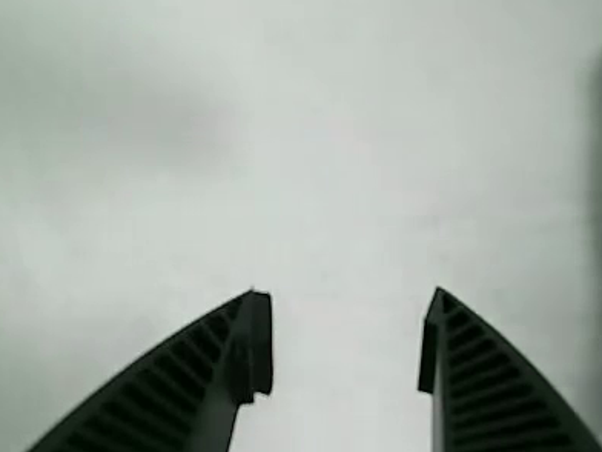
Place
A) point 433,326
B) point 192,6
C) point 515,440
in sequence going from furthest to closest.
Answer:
point 192,6
point 433,326
point 515,440

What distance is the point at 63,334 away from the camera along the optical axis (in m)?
0.198

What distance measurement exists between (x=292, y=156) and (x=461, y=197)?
1.80 inches

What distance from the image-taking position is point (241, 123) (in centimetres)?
17.5

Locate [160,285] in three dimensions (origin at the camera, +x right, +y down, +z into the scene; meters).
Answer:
(-0.039, 0.016, 0.192)

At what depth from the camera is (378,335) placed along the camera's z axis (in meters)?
0.198

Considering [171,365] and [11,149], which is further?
[11,149]

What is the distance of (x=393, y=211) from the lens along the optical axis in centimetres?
18.4

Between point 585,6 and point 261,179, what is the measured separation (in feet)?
0.292

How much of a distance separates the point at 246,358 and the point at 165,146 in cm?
7.7

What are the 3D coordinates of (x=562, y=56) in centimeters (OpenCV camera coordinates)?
(6.4, -4.1, 16.9)

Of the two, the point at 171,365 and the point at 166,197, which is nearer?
the point at 171,365

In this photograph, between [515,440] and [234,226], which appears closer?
[515,440]

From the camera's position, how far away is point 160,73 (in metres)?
0.171

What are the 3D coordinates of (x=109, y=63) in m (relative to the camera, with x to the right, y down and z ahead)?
(-0.047, -0.040, 0.170)

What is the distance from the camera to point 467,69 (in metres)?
0.170

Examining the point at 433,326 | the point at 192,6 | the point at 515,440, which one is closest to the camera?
the point at 515,440

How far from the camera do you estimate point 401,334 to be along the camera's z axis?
7.77 inches

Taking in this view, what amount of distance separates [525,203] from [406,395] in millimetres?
66

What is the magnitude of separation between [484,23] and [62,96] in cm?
10.5

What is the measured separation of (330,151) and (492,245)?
2.01 inches

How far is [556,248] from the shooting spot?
18.7cm

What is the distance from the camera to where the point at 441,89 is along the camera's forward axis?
0.172 metres
